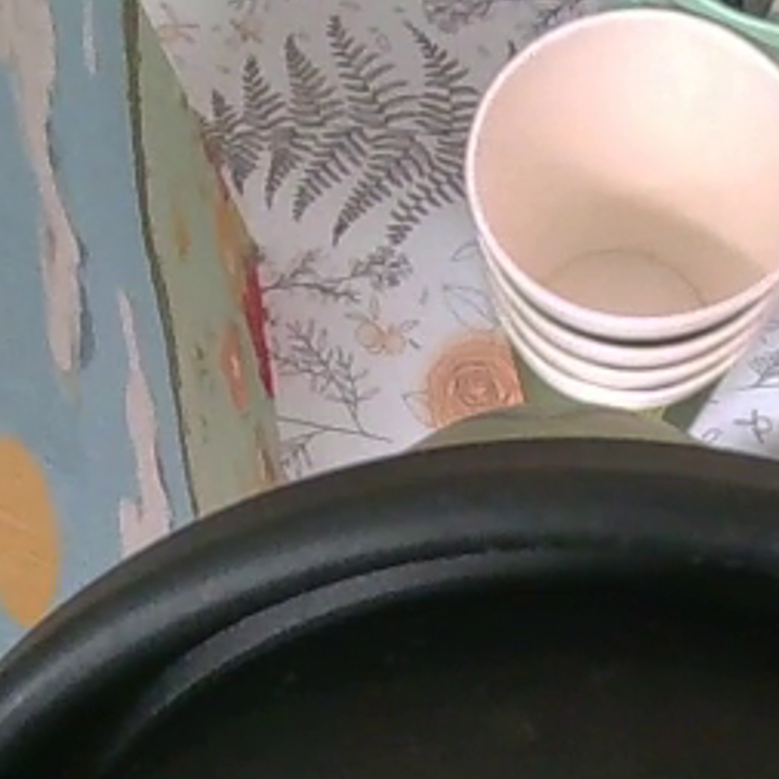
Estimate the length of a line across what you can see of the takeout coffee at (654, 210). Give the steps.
Actual size: about 9.9 cm
Edges: (609, 15), (697, 390)
Size in the image = sqrt((697 - 609)^2 + (390 - 15)^2) = 385 px
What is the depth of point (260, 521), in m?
0.060
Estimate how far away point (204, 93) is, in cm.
47.8
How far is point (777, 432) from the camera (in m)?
0.445
